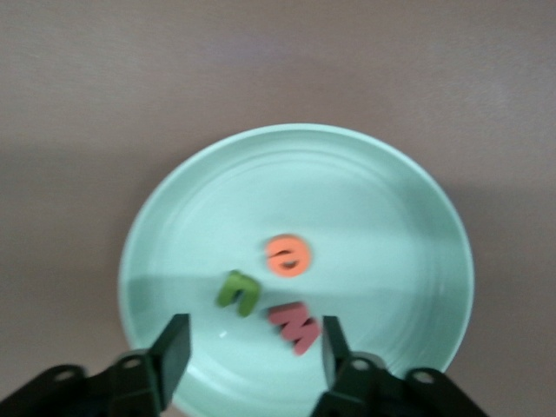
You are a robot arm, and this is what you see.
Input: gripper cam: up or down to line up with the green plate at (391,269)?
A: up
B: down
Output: A
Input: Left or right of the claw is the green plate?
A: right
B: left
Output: A
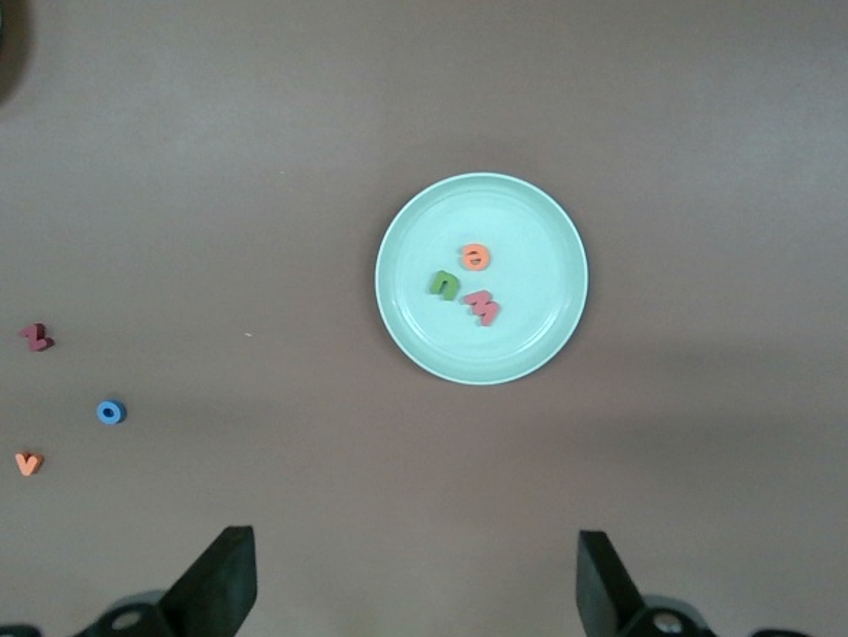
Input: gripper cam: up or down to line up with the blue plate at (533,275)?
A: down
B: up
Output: B
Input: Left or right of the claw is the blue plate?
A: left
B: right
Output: B
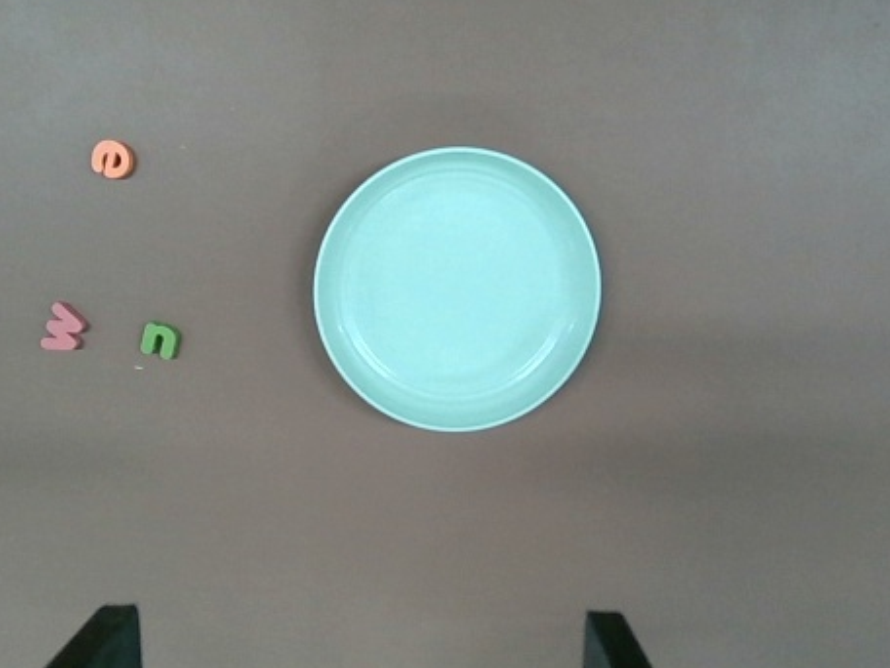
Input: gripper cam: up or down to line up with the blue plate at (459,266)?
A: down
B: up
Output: B
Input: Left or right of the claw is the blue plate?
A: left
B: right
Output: B
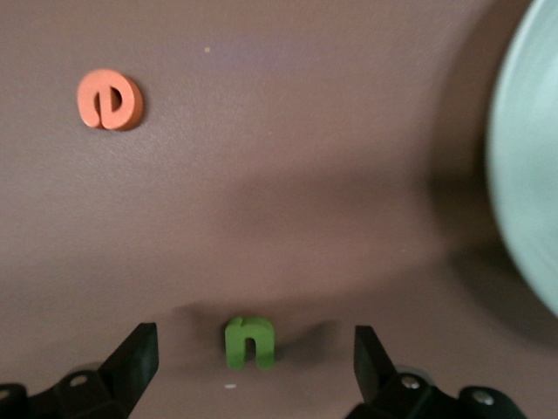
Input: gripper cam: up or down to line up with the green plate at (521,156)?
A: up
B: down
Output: A
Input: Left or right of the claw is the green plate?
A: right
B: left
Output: A
